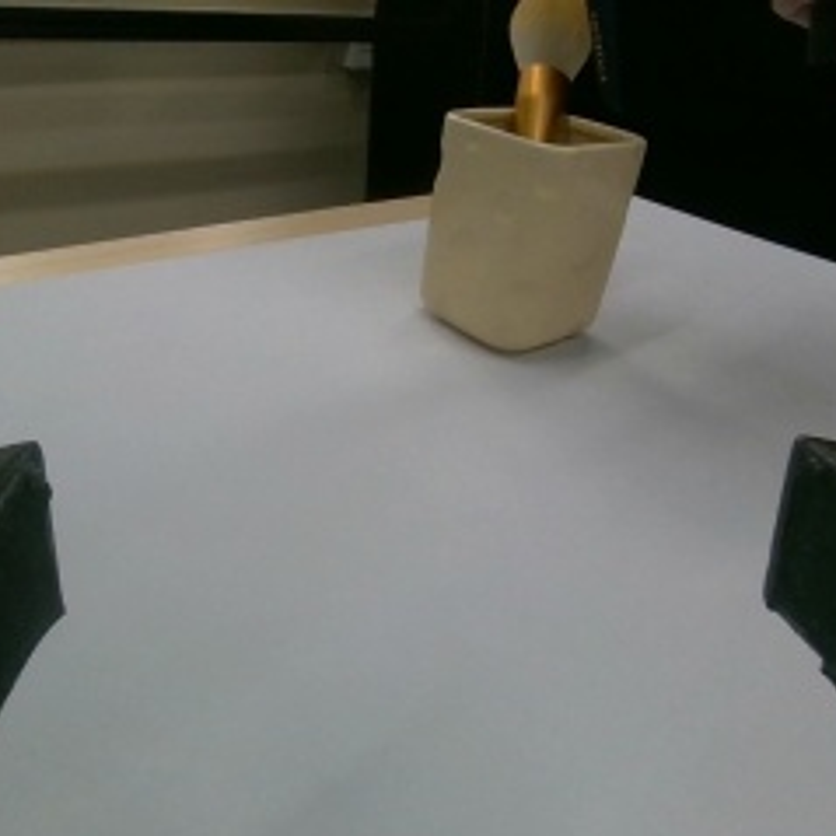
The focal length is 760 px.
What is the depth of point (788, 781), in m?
0.202
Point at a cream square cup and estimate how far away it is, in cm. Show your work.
Position in the image: (533, 197)
Endpoints: (509, 352), (543, 145)
Apparent size = sqrt((543 - 509)**2 + (352 - 145)**2) = 210 px
True size ~ 10.3 cm
Depth = focal length * true size / apparent size = 760 * 10.3 / 210 = 37.3 cm
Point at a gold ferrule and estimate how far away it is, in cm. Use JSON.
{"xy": [543, 82], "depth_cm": 37.5}
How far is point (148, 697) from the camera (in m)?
0.206
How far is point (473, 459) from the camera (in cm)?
31.7
